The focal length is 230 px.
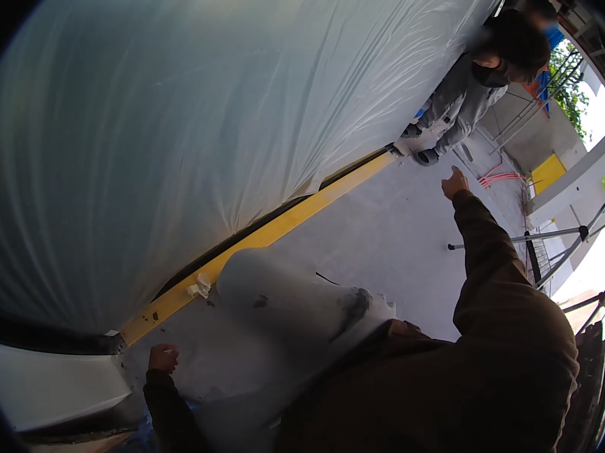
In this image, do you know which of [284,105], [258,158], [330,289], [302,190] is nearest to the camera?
[330,289]

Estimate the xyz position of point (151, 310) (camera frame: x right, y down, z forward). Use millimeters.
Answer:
(-491, 265, 597)

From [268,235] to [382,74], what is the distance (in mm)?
665

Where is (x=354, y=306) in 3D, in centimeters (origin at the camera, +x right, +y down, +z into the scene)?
(8.4, 13.1, 35.8)

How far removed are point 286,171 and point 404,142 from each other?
3.836ft

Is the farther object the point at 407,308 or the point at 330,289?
the point at 407,308

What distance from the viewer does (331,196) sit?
1.037 metres

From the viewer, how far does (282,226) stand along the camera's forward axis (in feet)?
2.908

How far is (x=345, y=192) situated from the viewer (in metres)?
1.068

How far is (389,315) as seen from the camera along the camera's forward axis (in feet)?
1.289

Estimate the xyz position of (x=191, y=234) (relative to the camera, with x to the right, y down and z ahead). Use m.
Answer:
(-0.279, 0.018, 0.536)

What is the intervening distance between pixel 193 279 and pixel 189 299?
7.1cm

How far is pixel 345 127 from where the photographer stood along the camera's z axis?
68.2 cm

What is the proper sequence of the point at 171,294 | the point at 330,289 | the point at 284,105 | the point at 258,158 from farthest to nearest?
the point at 171,294 > the point at 258,158 > the point at 284,105 > the point at 330,289

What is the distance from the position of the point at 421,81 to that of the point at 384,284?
2.821 feet

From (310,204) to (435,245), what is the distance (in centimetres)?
68.7

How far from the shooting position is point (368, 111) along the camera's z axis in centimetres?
67.1

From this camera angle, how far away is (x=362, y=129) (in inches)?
30.95

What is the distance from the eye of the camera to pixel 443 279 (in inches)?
38.73

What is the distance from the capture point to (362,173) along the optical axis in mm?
1184

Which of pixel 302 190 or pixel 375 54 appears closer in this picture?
pixel 375 54

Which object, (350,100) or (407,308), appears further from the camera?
(407,308)

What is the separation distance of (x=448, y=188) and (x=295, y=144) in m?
0.401
